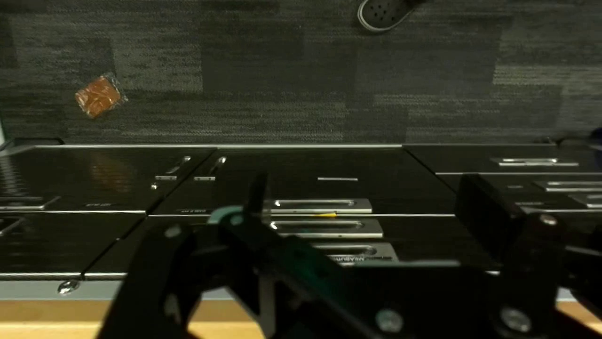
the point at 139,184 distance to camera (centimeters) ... 83
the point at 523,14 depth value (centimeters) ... 121
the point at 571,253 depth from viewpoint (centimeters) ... 11
